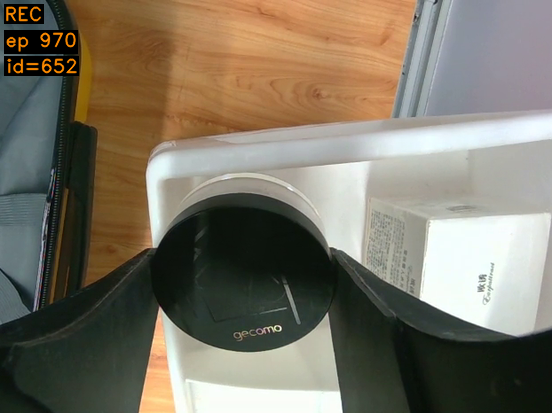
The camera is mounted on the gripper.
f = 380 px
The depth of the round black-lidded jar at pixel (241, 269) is 125mm.
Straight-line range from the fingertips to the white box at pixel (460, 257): 93mm.
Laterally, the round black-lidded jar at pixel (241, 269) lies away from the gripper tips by 6mm to the right.
